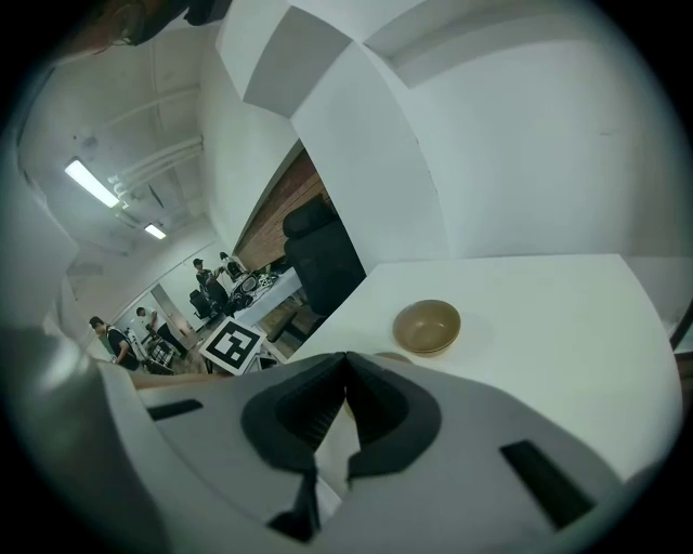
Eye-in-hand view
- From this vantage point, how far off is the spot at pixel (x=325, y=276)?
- 934 millimeters, roughly.
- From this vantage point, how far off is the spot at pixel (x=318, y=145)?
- 510 millimeters, roughly.
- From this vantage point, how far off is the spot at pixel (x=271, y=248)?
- 2026 millimeters, roughly.
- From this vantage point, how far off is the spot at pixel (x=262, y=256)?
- 2557 millimeters, roughly.
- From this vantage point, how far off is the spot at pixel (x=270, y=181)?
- 953 millimeters, roughly.
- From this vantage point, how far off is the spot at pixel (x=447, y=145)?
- 289 millimeters, roughly.
